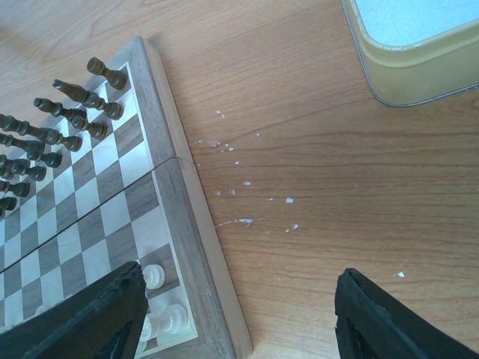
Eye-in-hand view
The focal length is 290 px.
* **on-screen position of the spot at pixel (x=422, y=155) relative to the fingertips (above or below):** above
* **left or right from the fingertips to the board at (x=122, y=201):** left
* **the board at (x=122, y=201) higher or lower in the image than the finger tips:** higher
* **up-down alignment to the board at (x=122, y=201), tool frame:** down: 5 cm
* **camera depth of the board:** 23 cm
